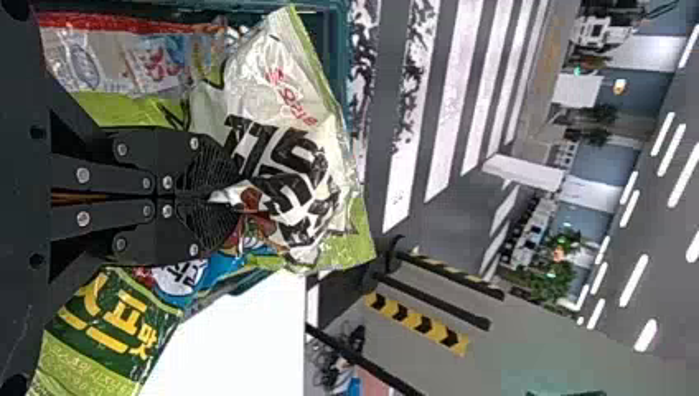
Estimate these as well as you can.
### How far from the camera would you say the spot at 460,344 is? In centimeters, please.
236.0 cm

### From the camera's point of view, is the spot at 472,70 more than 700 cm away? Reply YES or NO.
NO

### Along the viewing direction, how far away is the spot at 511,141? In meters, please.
5.725 m

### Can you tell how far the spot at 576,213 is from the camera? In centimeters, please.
1277.6 cm

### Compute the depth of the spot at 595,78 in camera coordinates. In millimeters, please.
6943 mm

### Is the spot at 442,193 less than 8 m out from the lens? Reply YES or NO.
YES

